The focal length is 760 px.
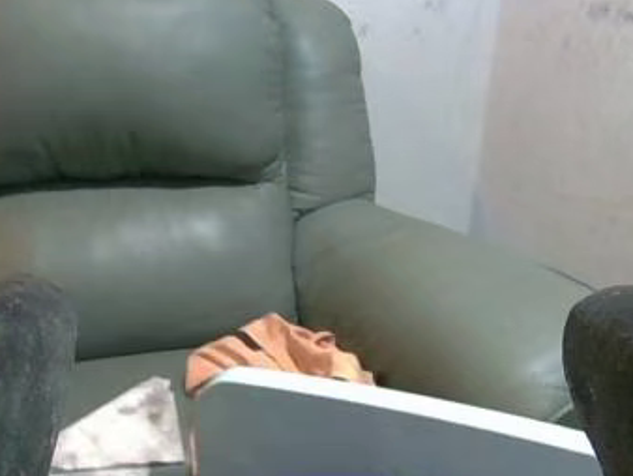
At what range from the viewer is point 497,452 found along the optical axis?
20.31 inches

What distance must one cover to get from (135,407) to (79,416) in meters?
0.068

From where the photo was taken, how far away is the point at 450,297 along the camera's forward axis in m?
0.925

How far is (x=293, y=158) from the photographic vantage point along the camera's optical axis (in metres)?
1.230

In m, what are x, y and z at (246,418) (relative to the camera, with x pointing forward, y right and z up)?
(0.576, -0.055, -0.139)

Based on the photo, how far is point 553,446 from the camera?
0.503m

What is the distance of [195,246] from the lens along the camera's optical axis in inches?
43.63

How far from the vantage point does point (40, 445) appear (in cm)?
8.4

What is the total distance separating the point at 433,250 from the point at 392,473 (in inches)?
20.40

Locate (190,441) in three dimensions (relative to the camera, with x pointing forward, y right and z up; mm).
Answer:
(867, -149, -237)

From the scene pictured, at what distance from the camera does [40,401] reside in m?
0.083

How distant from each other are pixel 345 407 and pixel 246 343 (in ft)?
1.632

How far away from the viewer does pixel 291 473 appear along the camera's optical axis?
0.574m

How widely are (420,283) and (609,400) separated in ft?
2.884

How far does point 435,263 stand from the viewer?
3.264ft

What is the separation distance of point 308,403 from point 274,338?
466mm

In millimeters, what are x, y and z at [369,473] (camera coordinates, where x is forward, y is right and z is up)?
(551, 38, -172)
